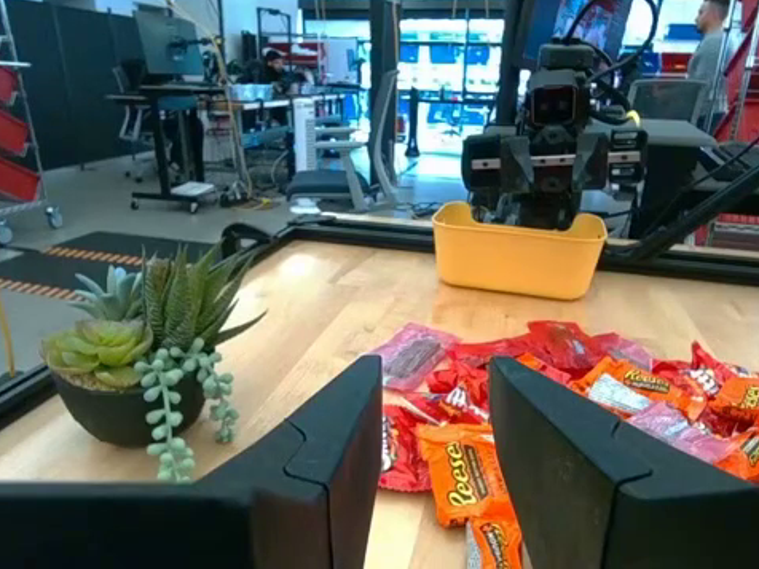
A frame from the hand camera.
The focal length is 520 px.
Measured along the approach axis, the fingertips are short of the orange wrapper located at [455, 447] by 16.5cm.
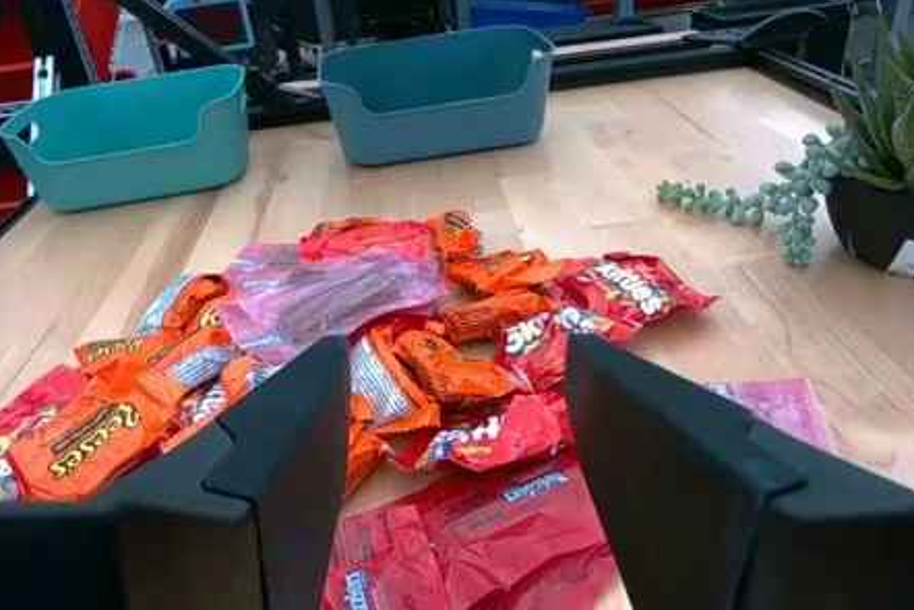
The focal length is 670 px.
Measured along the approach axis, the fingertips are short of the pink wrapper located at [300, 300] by 23.6cm.
